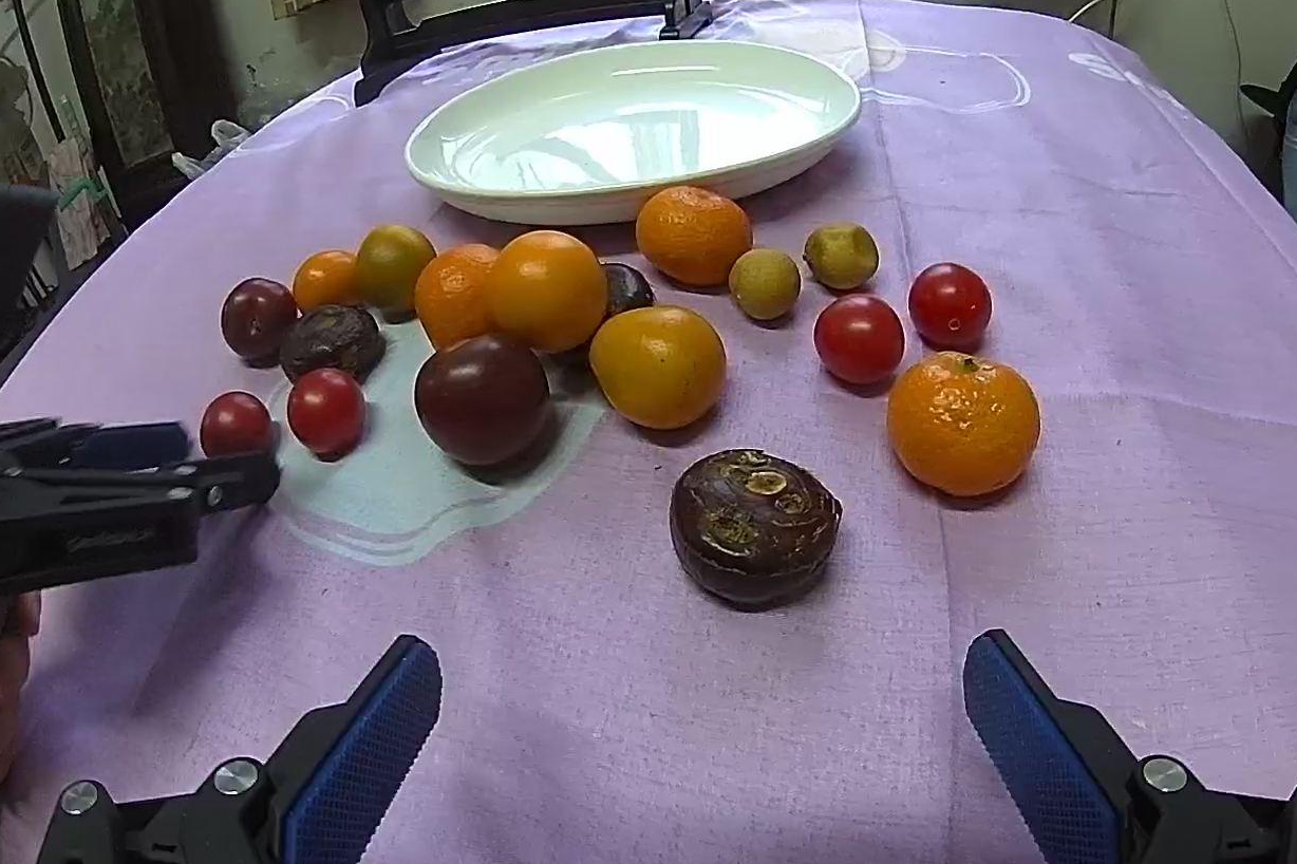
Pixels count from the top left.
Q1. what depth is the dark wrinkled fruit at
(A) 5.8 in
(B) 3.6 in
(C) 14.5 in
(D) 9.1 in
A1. (A) 5.8 in

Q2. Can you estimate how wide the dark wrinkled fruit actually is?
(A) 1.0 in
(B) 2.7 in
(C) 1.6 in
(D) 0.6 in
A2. (C) 1.6 in

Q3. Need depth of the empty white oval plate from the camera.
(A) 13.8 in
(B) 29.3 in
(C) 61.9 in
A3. (A) 13.8 in

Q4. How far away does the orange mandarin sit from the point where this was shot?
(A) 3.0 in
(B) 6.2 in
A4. (B) 6.2 in

